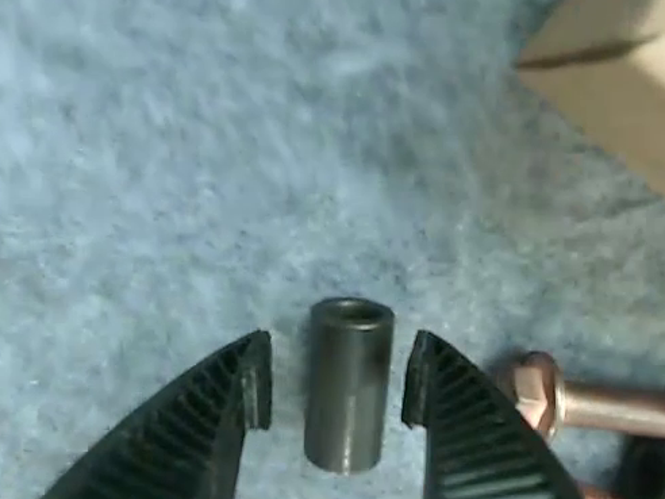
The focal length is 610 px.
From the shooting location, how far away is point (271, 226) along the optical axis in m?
0.133

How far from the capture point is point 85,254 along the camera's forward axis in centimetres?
13.4

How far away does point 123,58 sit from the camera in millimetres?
125

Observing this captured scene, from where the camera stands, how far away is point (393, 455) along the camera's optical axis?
14.6cm

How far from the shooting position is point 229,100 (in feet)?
0.416

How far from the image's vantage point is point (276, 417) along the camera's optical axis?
14.4cm

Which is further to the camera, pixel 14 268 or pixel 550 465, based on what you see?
pixel 14 268

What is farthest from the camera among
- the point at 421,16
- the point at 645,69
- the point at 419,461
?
the point at 419,461

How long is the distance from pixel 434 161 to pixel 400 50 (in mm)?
24

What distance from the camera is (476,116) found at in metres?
0.128

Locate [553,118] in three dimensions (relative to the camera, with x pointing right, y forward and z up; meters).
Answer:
(0.046, 0.128, 0.028)

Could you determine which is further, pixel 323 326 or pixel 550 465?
pixel 323 326

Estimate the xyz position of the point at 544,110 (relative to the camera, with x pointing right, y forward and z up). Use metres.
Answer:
(0.044, 0.128, 0.029)

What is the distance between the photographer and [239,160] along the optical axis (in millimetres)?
130

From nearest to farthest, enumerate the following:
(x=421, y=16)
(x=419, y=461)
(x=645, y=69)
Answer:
(x=645, y=69), (x=421, y=16), (x=419, y=461)

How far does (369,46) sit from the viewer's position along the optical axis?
0.125m

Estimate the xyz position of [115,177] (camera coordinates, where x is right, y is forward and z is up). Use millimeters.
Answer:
(-47, 130, 15)

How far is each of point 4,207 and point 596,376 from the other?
0.138m

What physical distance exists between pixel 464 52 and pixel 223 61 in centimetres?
5.0

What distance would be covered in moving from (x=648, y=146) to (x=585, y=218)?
2.9cm

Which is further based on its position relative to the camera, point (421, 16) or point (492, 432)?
point (421, 16)

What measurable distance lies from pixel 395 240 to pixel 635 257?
5.3 centimetres

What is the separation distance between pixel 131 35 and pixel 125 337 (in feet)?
0.216
